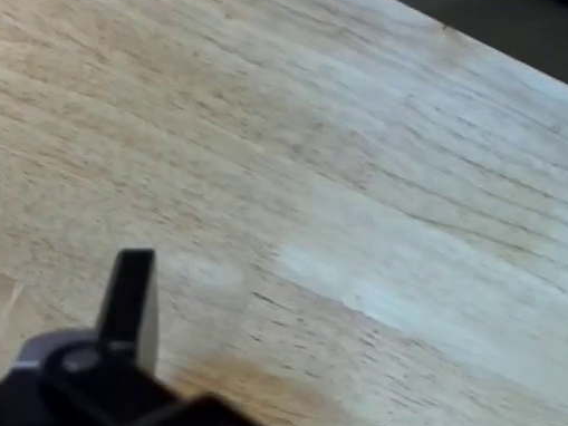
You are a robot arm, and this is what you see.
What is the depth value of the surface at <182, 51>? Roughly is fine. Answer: 36 cm or so.
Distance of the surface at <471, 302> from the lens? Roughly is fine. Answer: Around 39 cm.
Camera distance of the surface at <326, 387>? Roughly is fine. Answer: Close to 39 cm.
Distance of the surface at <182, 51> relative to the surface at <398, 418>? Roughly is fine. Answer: 20 cm
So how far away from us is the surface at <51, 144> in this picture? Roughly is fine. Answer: 36 cm, roughly.
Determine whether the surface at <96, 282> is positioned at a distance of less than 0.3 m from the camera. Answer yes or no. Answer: no
